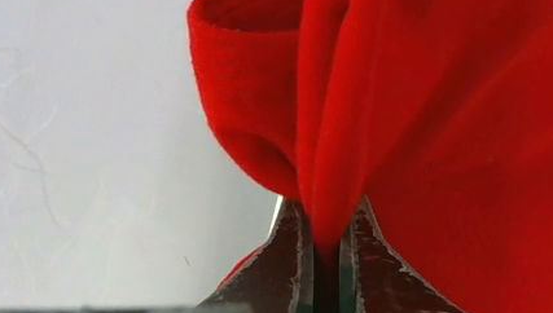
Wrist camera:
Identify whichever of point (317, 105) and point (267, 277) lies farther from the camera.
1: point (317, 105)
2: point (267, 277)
1

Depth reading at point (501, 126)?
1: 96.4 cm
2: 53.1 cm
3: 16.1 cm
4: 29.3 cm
3

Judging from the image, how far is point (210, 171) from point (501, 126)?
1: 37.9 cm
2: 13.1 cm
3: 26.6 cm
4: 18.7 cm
1

